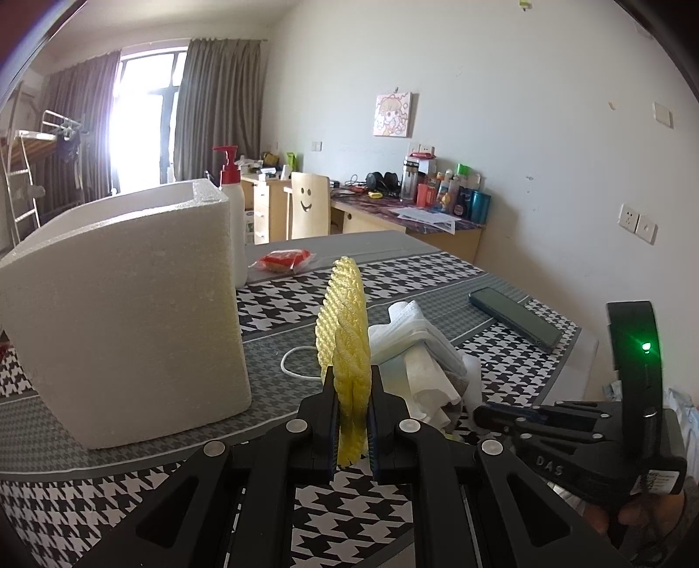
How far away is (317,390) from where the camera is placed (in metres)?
0.225

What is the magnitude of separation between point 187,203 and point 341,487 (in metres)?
0.193

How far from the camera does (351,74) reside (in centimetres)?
146.1

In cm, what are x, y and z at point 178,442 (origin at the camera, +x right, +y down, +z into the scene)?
(-13.2, 10.5, 15.3)

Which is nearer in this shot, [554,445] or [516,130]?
[554,445]

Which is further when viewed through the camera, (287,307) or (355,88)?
(355,88)

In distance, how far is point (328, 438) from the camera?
0.071m

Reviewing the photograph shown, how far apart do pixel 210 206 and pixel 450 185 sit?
125.2 centimetres

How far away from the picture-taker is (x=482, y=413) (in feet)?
0.611

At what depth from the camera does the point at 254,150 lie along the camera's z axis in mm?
3069

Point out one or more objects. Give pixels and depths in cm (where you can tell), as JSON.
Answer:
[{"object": "red packet", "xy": [284, 261], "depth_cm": 40.6}, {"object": "white foam box", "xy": [122, 315], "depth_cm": 10.2}, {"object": "white pump bottle", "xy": [234, 219]}, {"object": "yellow foam net", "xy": [345, 332]}]

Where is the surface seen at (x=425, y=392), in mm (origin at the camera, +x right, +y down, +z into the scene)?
(46, 54, 157)

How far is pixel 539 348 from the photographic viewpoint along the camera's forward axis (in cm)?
30.7

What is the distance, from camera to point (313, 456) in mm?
65

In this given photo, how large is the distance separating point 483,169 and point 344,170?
1098mm

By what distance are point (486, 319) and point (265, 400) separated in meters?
0.317

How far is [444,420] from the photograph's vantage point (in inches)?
6.85

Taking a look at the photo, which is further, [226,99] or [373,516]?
[226,99]
